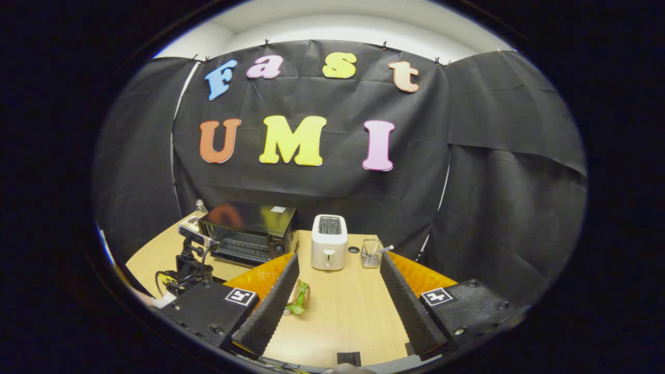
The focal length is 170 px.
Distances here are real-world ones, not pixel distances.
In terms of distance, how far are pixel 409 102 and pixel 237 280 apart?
107.4 cm

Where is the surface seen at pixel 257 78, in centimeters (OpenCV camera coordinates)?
(-49.7, -81.1, 73.1)

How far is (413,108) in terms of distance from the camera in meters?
0.771

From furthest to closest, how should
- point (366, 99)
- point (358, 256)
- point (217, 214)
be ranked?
point (366, 99) > point (358, 256) > point (217, 214)

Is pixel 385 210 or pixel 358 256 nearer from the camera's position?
pixel 358 256

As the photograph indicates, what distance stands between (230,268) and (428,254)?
3.576ft

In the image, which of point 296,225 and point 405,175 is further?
point 405,175

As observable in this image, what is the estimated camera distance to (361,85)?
76.8 centimetres

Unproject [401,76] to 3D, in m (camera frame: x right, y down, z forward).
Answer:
(0.414, -0.822, 0.742)

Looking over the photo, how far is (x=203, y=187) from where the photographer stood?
2.848 ft

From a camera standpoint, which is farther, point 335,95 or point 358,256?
point 335,95

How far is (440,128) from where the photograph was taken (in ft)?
2.609

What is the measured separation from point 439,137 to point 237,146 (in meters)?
1.209

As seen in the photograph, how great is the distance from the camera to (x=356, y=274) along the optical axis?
1.772 feet

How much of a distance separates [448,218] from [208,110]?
1689mm

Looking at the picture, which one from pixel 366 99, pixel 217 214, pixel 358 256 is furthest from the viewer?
pixel 366 99

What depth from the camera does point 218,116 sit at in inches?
29.84

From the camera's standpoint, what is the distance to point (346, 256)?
647 millimetres

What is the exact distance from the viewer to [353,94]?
0.786 m

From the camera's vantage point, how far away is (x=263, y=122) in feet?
2.679

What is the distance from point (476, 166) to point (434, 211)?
42.4cm

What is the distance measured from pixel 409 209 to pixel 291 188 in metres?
0.697

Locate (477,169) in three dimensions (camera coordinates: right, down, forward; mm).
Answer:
(699, -120, 590)
